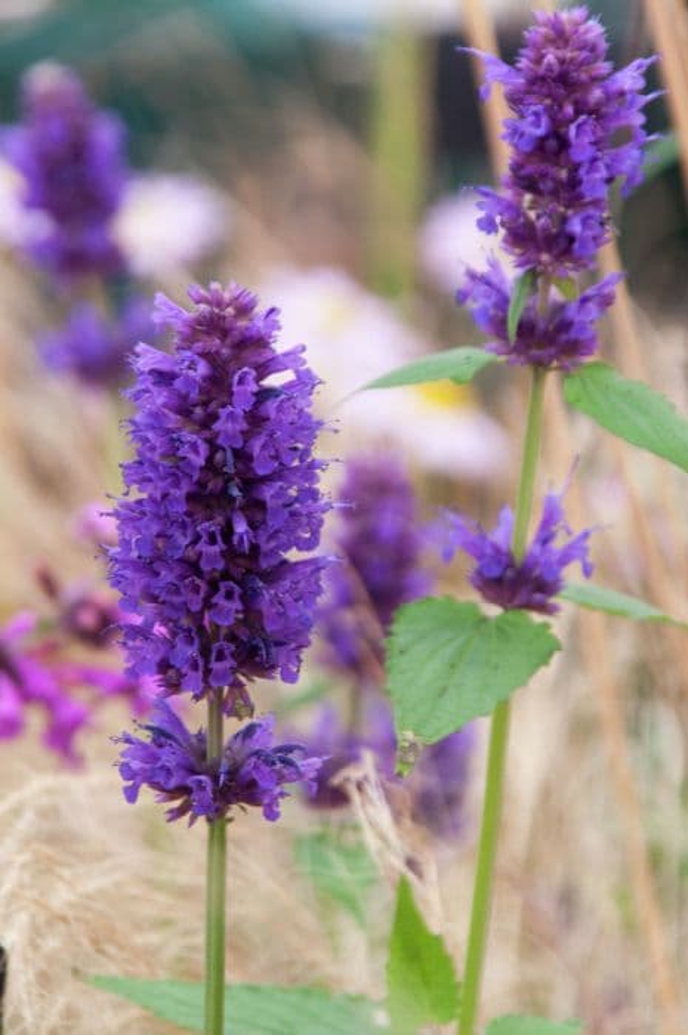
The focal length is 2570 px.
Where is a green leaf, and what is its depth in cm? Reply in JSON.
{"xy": [253, 1006], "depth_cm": 45.8}
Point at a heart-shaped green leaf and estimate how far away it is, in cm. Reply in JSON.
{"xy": [459, 663], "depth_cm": 44.4}
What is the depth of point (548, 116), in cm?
43.0
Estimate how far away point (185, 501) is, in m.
0.401
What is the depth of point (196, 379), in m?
0.400
